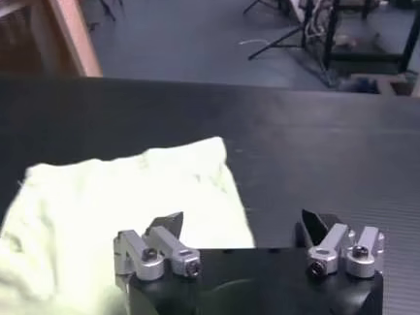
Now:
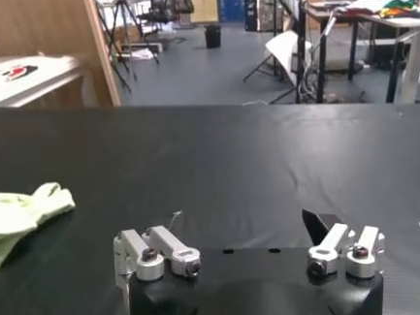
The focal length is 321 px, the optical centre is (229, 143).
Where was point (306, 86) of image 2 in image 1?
[314, 26]
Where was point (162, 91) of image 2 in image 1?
[151, 21]
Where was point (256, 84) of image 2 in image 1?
[257, 19]
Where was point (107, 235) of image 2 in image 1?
out of view
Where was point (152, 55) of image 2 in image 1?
out of view
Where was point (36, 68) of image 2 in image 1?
out of view
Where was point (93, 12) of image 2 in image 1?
out of view
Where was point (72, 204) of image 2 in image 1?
out of view
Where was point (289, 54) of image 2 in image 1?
out of view
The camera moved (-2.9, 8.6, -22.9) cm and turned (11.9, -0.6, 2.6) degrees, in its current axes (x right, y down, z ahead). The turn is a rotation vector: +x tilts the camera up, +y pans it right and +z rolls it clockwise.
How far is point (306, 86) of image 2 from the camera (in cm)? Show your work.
In image 1: (314, 26)
Lens distortion: small
Without the rotation = (314, 26) rotated by (-11.9, 0.6, -2.6) degrees = (309, 93)
Shift in y = 93 - 86 = 7 px, too small to triangulate
Depth by eye ≈ 225.2 cm
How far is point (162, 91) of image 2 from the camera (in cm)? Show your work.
In image 1: (151, 21)
Lens distortion: small
Without the rotation = (151, 21) rotated by (-11.9, 0.6, -2.6) degrees = (155, 96)
Shift in x = 155 - 162 = -7 px, too small to triangulate
Depth by eye ≈ 331.4 cm
